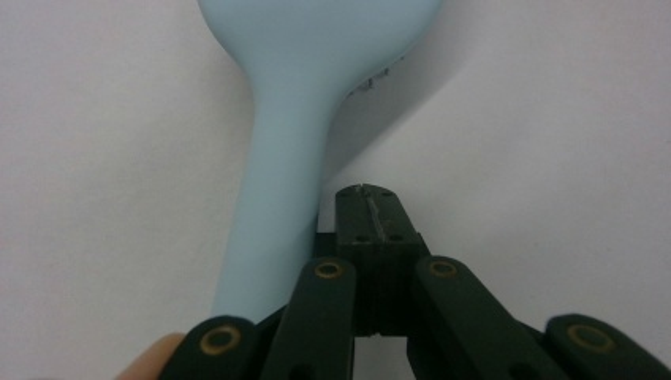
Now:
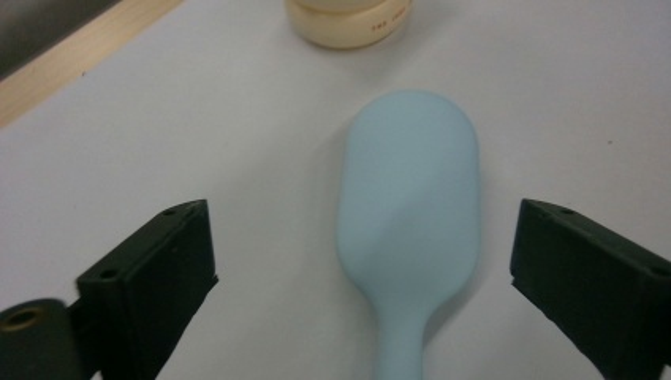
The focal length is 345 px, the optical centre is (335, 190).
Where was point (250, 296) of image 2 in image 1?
[108, 96]
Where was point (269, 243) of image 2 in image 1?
[140, 19]
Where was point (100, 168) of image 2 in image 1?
out of view
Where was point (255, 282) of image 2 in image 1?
[116, 76]
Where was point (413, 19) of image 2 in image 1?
out of view
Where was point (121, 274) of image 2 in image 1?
on the gripper
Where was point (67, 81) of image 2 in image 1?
out of view
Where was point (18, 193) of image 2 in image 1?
out of view
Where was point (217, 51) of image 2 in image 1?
out of view
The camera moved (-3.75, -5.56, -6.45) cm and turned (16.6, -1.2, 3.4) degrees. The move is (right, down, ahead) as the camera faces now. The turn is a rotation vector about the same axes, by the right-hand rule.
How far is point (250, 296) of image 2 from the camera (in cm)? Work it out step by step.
Match in image 1: (108, 96)
Lens distortion: small
With the camera's turn undone = (108, 96) rotated by (-16.6, 1.2, -3.4) degrees = (123, 211)
Shift in x = 123 - 250 = -127 px
Pixels from centre = 123 - 335 = -212 px
Depth = (focal length · move right - pixels from centre · move ahead) / shift = (345 · (-3.75) - (-212) · (-6.45)) / (-127) = (-1293.75 - 1367.4) / (-127) = -2661.15 / (-127) = 21.0 cm
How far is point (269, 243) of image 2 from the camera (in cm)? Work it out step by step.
Match in image 1: (140, 19)
Lens distortion: small
With the camera's turn undone = (140, 19) rotated by (-16.6, 1.2, -3.4) degrees = (160, 142)
Shift in x = 160 - 269 = -109 px
Pixels from centre = 160 - 335 = -175 px
Depth = (focal length · move right - pixels from centre · move ahead) / shift = (345 · (-3.75) - (-175) · (-6.45)) / (-109) = (-1293.75 - 1128.75) / (-109) = -2422.5 / (-109) = 22.2 cm
